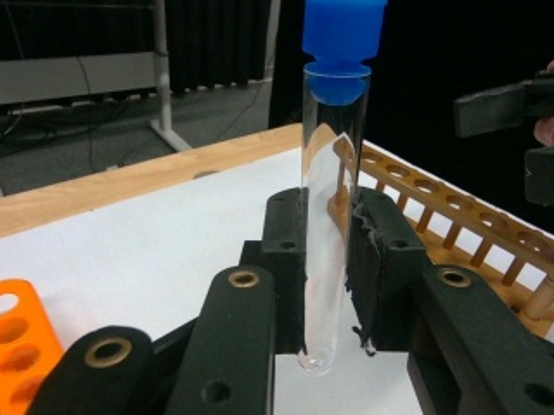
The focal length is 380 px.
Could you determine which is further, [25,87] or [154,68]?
[154,68]

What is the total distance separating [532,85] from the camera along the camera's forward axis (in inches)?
8.56

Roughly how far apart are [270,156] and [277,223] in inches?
17.01

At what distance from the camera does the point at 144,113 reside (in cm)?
207.5

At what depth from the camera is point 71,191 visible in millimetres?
435

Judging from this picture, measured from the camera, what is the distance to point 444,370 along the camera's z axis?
0.068m

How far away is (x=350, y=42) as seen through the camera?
0.062m

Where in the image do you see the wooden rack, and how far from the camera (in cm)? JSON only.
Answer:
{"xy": [480, 227], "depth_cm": 28.3}

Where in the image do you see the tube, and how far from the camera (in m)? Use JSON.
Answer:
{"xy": [331, 215], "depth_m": 0.080}

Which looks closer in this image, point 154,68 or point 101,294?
point 101,294

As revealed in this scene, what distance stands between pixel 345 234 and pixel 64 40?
2.077m

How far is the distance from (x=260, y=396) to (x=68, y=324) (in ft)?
0.902

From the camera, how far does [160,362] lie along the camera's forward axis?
0.065 metres

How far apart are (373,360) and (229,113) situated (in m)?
2.079

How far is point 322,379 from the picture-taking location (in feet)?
0.843

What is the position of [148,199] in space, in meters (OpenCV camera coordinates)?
(-0.136, -0.008, 0.402)

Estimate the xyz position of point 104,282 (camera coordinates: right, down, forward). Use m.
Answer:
(-0.138, 0.061, 0.307)

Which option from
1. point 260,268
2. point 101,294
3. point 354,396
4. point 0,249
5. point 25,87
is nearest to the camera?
point 260,268

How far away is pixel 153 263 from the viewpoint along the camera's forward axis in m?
0.329
